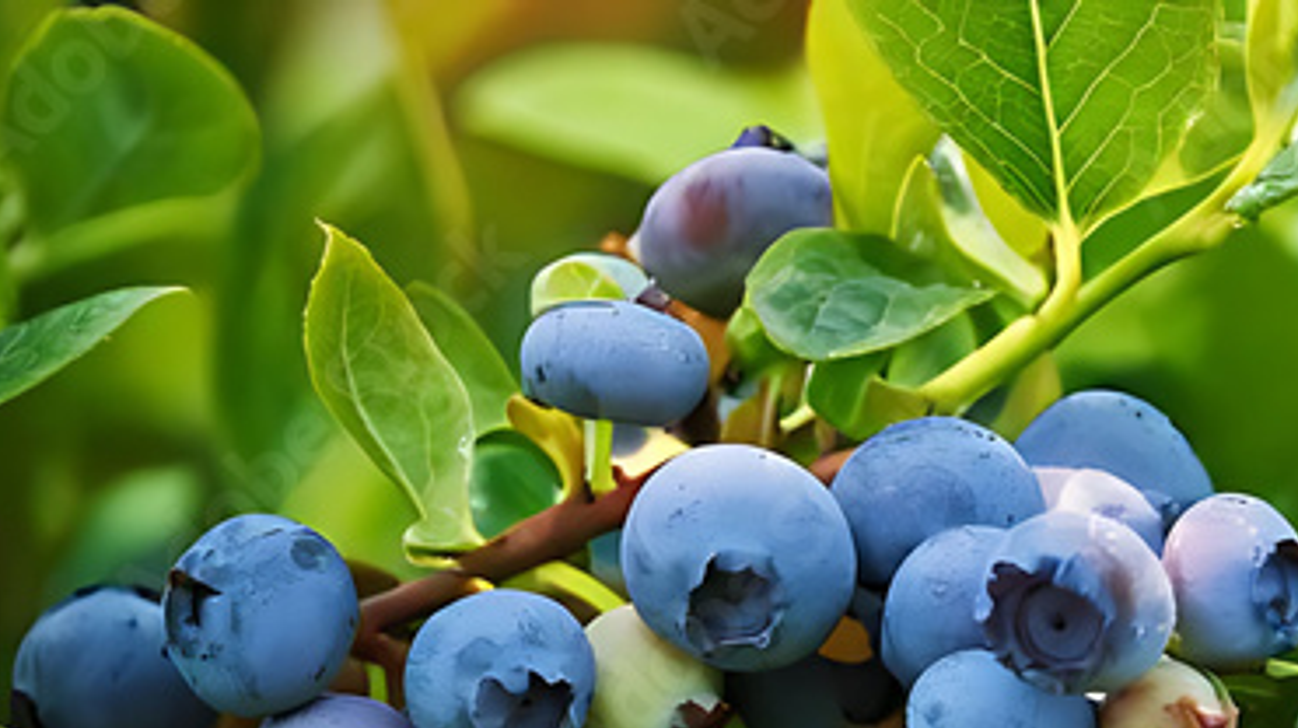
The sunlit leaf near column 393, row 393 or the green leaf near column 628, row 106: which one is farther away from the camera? green leaf
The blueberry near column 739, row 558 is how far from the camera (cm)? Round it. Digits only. 17
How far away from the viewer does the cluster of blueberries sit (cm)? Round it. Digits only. 17
